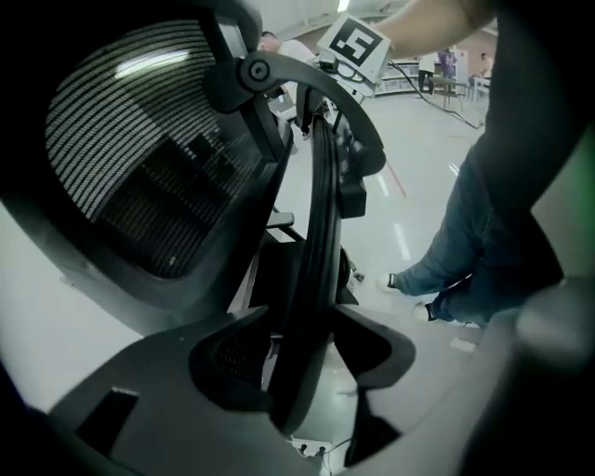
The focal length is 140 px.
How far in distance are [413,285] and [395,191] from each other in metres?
1.01

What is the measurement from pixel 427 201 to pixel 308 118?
1.48 metres

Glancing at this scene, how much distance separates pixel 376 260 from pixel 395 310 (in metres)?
0.41

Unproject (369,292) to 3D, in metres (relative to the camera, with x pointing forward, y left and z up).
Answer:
(0.958, -0.531, -0.412)

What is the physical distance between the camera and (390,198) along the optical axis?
1.25 meters

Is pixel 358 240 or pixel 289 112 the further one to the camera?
pixel 289 112

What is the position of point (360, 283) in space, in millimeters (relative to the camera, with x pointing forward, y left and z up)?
(1027, -481, -356)

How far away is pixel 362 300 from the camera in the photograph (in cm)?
95.3

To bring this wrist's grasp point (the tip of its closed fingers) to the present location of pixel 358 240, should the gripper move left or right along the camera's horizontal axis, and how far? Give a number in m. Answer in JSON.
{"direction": "right", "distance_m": 0.526}

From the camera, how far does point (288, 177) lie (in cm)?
216.5

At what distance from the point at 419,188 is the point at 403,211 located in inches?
14.96

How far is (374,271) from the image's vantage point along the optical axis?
102.1 cm

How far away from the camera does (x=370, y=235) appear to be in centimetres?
117.5

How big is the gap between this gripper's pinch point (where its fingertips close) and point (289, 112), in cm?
278.3

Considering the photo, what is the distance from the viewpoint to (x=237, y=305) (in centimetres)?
92.8

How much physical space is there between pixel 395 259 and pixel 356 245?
346mm

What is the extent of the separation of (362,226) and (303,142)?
7.812ft

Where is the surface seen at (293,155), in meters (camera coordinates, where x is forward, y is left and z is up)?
(2.491, 0.109, 1.590)

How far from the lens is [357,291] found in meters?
1.00

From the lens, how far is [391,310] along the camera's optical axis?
821 mm

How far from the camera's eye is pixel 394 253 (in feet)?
3.30
